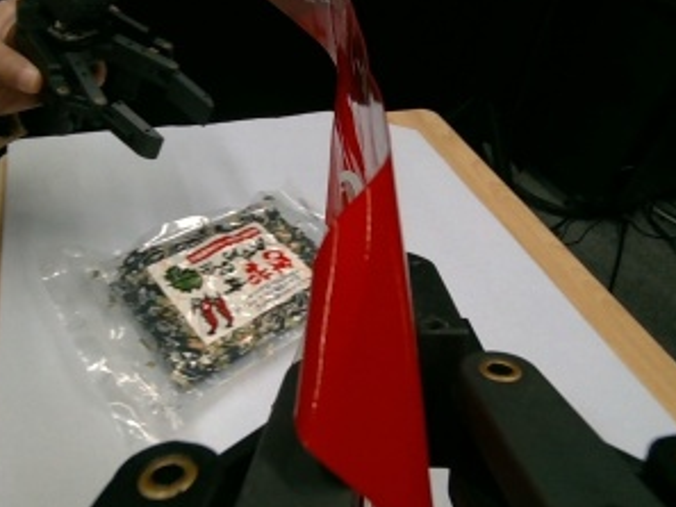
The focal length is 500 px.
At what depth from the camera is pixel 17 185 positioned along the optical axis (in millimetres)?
512

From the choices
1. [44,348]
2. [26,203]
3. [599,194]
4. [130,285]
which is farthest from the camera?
[599,194]

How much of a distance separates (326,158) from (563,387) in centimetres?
37.1

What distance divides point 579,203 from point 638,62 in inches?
19.98

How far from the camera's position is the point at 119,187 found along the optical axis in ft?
1.735

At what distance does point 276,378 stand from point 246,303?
7.2cm

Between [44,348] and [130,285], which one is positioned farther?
[130,285]

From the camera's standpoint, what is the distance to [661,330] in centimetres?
143.8

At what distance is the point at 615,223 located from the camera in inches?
69.66

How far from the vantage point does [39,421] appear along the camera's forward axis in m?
0.347

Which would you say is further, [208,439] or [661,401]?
[661,401]

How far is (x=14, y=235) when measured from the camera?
464 mm

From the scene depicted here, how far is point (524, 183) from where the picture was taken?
184.2cm

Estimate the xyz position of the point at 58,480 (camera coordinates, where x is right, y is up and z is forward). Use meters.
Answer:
(-0.183, -0.149, 0.321)

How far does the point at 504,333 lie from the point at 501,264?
0.303ft

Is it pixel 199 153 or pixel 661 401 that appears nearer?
pixel 661 401

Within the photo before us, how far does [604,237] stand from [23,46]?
178.6 centimetres

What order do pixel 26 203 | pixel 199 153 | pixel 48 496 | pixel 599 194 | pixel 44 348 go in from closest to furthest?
pixel 48 496 → pixel 44 348 → pixel 26 203 → pixel 199 153 → pixel 599 194

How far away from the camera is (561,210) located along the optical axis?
1.743m

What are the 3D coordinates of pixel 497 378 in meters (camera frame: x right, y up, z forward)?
(0.023, -0.018, 0.070)

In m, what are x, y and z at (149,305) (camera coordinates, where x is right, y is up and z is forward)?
(-0.158, -0.044, 0.414)

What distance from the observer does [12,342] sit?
0.388m

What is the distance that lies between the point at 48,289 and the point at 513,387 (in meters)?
0.420
